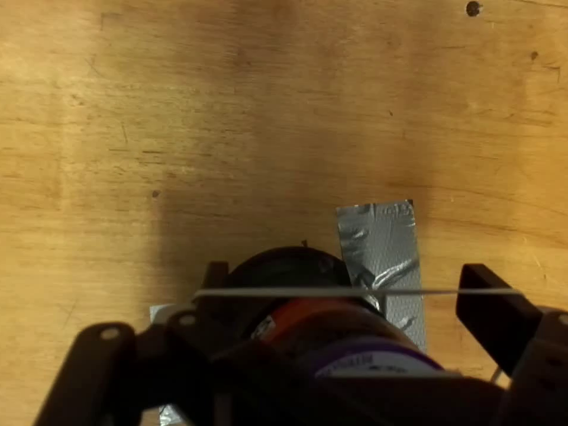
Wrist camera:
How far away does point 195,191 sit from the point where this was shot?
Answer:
0.252 meters
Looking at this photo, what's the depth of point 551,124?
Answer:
0.284 meters
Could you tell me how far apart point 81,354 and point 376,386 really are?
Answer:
0.066 meters
